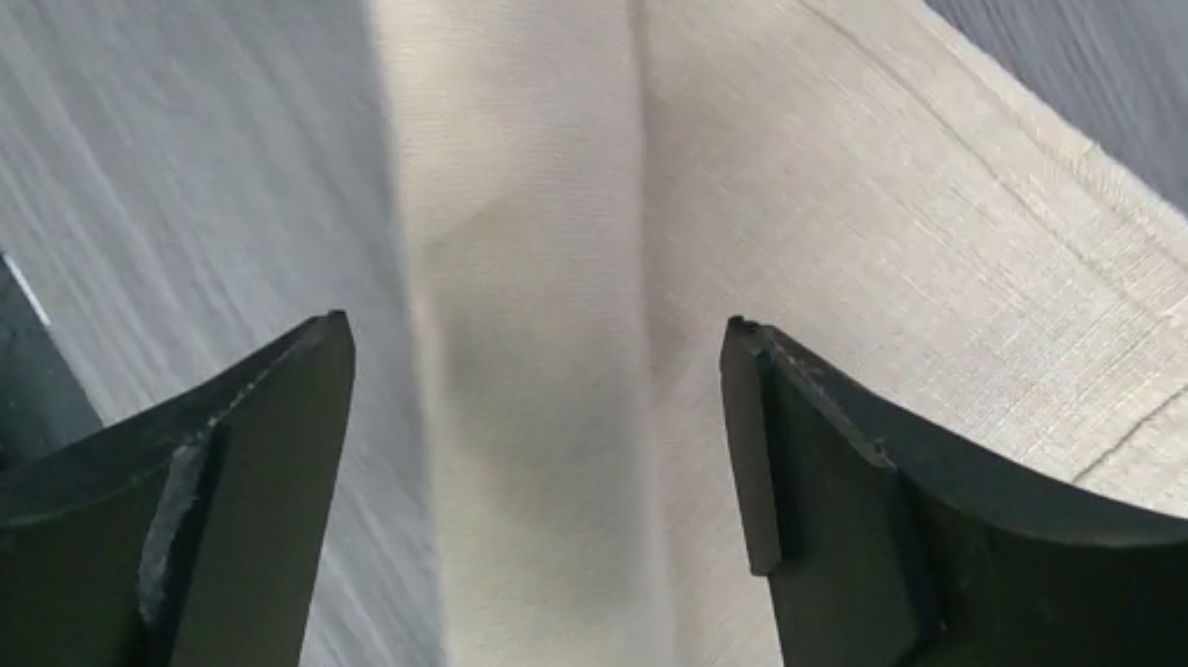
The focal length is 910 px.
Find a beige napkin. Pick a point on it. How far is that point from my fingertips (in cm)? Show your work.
Where the fingertips would meet: pixel (537, 348), depth ≈ 14.9 cm
Beige napkin: pixel (677, 117), depth ≈ 19.1 cm
Ahead = object depth - fingertip depth = 19.1 - 14.9 = 4.2 cm
Right of the fingertips ≈ 2.9 cm
Down from the fingertips ≈ -4.3 cm
Distance = √(ahead² + right² + down²) = √(4.2² + 2.9² + (-4.3)²) = 6.7 cm
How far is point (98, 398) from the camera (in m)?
0.20
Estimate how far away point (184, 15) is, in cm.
19.1
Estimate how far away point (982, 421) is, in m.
0.20
